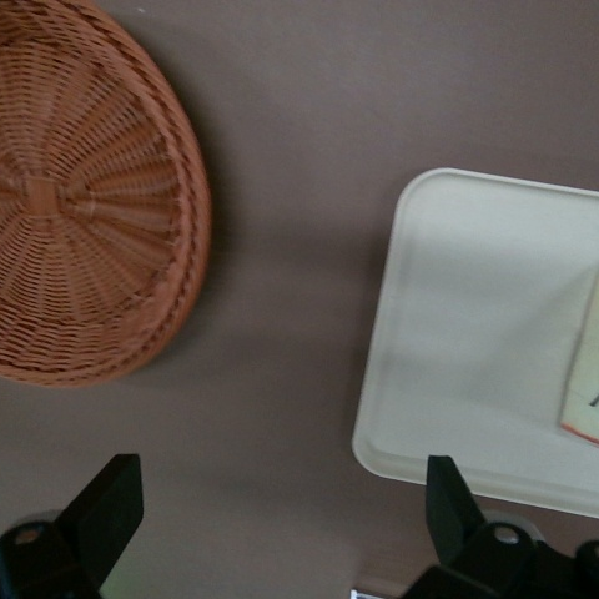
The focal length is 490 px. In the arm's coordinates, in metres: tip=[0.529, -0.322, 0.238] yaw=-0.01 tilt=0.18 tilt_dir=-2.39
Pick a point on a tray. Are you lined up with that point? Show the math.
Tray: pixel (472, 325)
Where the gripper would land: (345, 287)
Gap right in the image ≈ 0.101 m
Gap up in the image ≈ -0.028 m
Image right, in the arm's axes = (cos(yaw), sin(yaw)) = (cos(-0.01), sin(-0.01)) = (1.000, -0.010)
Image up, in the arm's axes = (-sin(yaw), cos(yaw)) = (0.010, 1.000)
Move = gap right × image right + gap up × image up = 0.101 × (1.000, -0.010) + (-0.028) × (0.010, 1.000) = (0.101, -0.029) m
Target = tip + move = (0.529, -0.322) + (0.101, -0.029) = (0.630, -0.351) m
Distance to move = √(0.101² + (-0.029)²) = 0.105 m
Lined up (within 0.02 m)? 0.105 ≥ 0.02, so no
